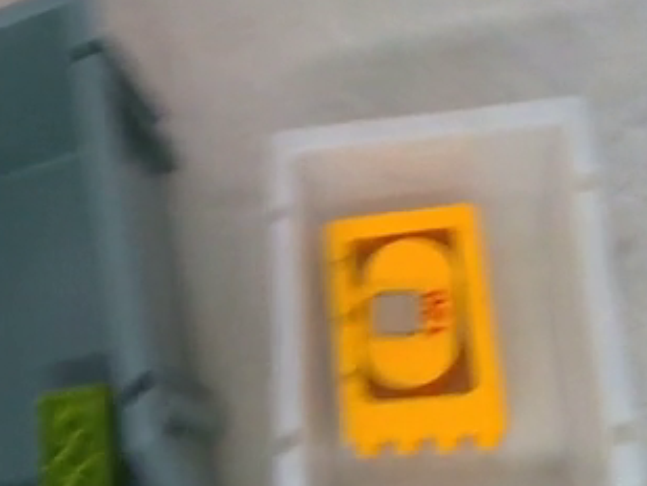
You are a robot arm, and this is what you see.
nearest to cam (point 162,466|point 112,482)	point 162,466
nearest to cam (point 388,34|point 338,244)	point 338,244
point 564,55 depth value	0.418 metres
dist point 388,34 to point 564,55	0.085 metres
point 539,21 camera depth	0.426 metres
